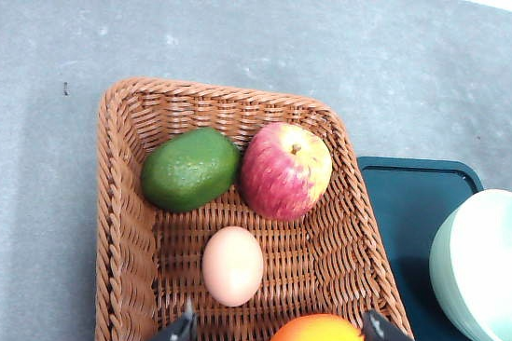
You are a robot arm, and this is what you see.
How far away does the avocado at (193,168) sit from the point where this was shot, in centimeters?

30.2 cm

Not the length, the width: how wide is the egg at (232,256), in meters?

0.043 m

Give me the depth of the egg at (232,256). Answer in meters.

0.295 m

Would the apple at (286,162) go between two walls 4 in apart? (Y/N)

Y

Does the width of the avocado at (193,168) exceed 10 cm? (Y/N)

N

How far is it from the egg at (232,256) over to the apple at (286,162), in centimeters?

7.9 cm

